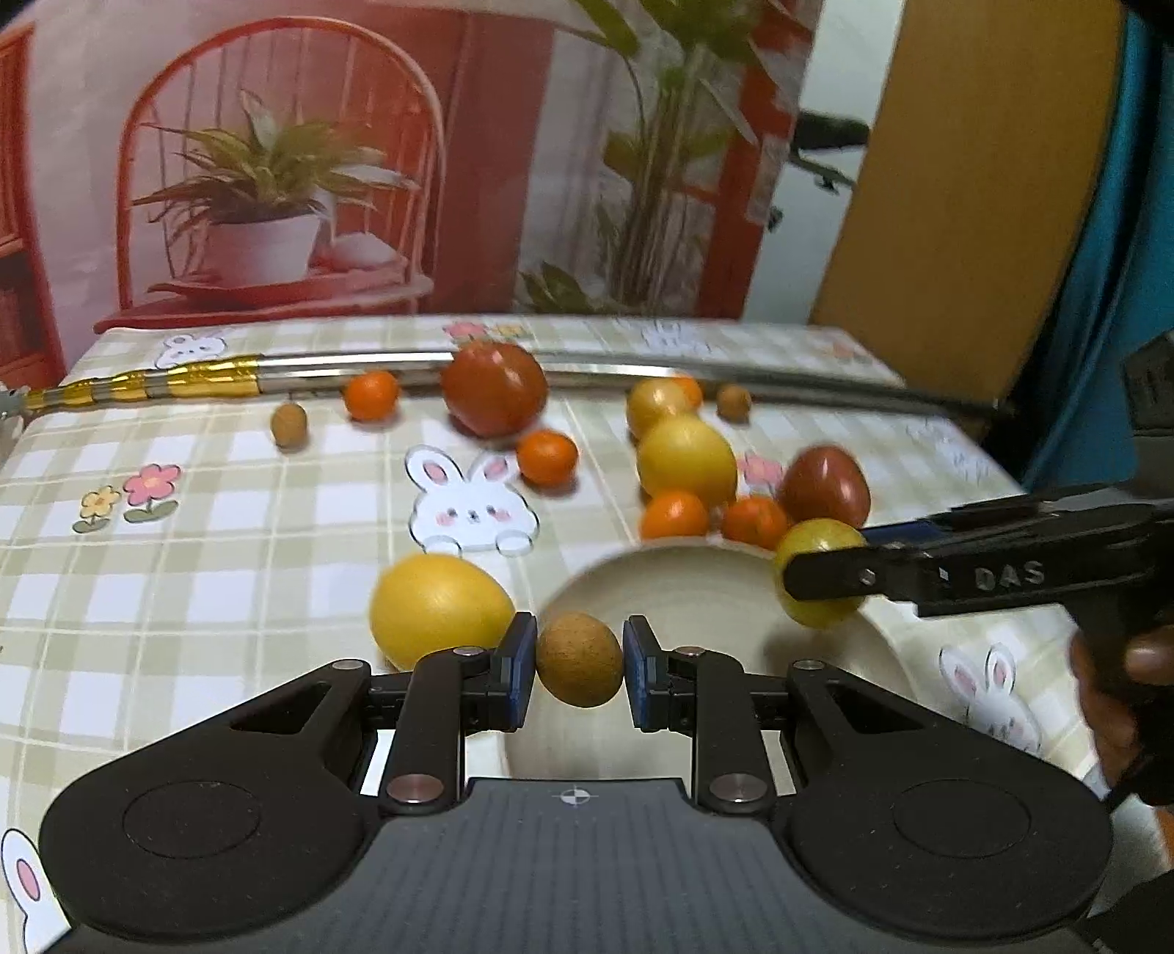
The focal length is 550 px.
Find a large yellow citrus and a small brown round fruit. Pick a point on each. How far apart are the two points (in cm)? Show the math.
Large yellow citrus: at (434, 601), depth ≈ 19.1 cm
Small brown round fruit: at (577, 657), depth ≈ 13.6 cm
Offset in the image plane ≈ 5.2 cm
Depth offset = 19.1 − 13.6 = 5.5 cm
Total distance = √(offset in the image plane² + depth offset²) = √(5.2² + 5.5²) = 7.6 cm
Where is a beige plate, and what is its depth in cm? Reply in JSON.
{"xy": [703, 594], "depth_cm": 26.3}
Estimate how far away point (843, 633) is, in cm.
24.8
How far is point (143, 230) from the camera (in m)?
0.427
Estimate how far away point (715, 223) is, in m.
0.709
